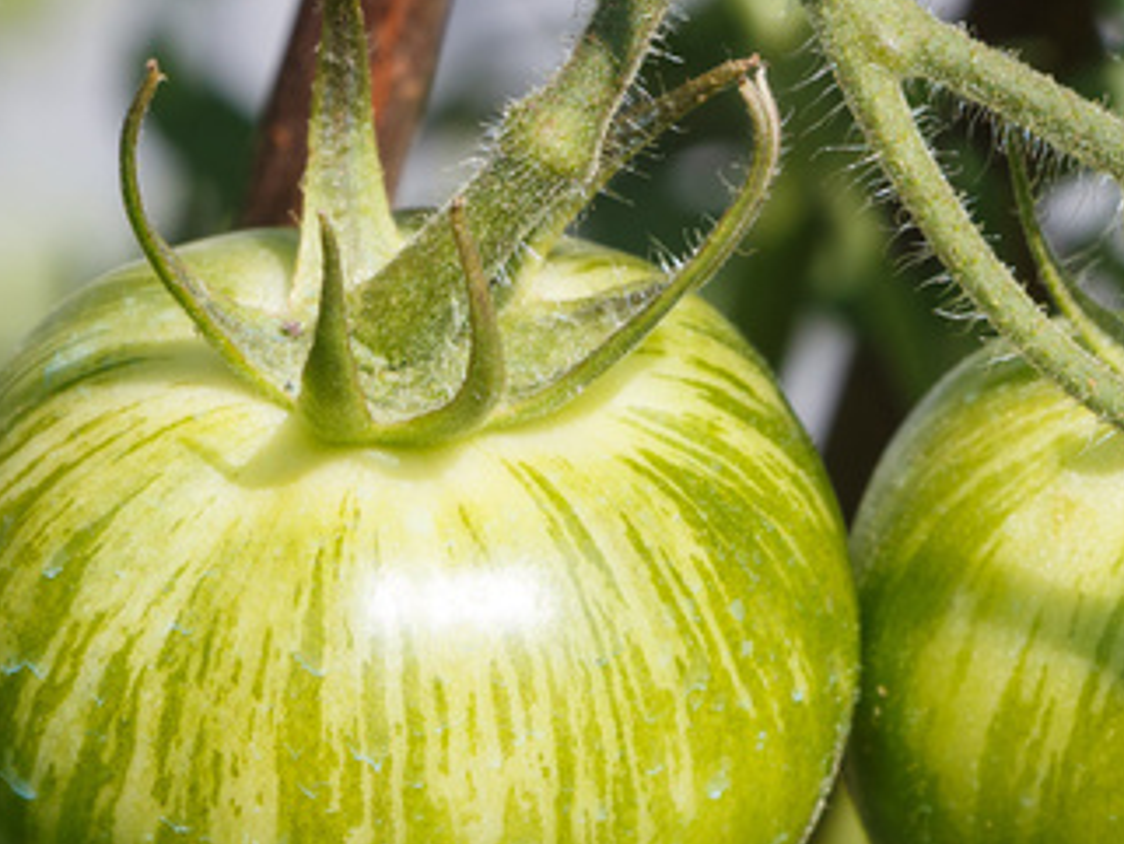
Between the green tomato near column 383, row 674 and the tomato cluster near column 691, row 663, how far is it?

The estimated distance from the green tomato near column 383, row 674 to the tomato cluster near column 691, row 663 is 0.9 inches.

